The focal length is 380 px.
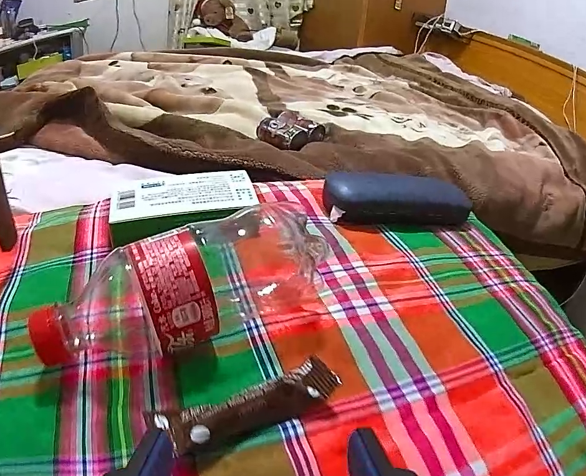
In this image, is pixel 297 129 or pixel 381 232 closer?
pixel 381 232

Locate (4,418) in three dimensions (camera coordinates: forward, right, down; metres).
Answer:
(0.134, -0.144, 0.080)

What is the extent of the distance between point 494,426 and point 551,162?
93.6 centimetres

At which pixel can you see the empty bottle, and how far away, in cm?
(173, 289), 15.9 cm

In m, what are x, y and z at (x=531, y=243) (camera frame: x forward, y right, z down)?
(0.739, 0.528, -0.021)

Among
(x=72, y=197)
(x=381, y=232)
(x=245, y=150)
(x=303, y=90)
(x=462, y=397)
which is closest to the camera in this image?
(x=462, y=397)

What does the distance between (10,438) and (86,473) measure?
4.7 centimetres

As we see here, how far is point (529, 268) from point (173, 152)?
2.656 feet

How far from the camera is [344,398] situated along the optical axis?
0.17 meters

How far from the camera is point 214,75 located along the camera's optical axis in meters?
1.05

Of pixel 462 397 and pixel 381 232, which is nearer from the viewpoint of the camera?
pixel 462 397

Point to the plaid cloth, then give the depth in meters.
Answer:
(391, 336), 0.214 meters

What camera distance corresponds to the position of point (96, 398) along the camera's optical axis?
0.513 feet

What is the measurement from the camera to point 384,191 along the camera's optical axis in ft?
1.07

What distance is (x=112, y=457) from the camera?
5.18 inches

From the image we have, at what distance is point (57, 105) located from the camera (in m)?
0.60

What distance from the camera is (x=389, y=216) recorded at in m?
0.32

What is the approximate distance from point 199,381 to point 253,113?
65.5 cm

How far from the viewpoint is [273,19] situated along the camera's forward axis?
2.29 meters
